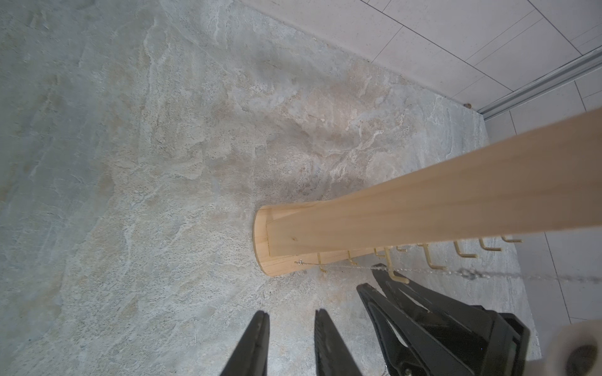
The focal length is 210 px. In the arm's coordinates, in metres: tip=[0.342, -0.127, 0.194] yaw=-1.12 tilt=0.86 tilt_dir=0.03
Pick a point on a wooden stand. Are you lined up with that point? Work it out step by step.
Wooden stand: at (525, 184)
Going straight down, the gripper lands at: (228, 284)
Offset right in the picture ≈ 0.042 m
Offset up in the picture ≈ 0.041 m
Picture right, in the arm's axes = (cos(yaw), sin(yaw)) = (cos(-1.12), sin(-1.12)) = (0.436, -0.900)
Picture up, in the arm's axes = (-sin(yaw), cos(yaw)) = (0.900, 0.436)
Move = offset right * picture right + offset up * picture up = 0.042 * (0.436, -0.900) + 0.041 * (0.900, 0.436) = (0.055, -0.020) m
New position = tip + move = (0.342, -0.127) + (0.055, -0.020) = (0.397, -0.147) m
Distance to move = sqrt(0.055^2 + (-0.020)^2) = 0.059 m
Lined up (within 0.02 m)? 0.059 >= 0.02, so no
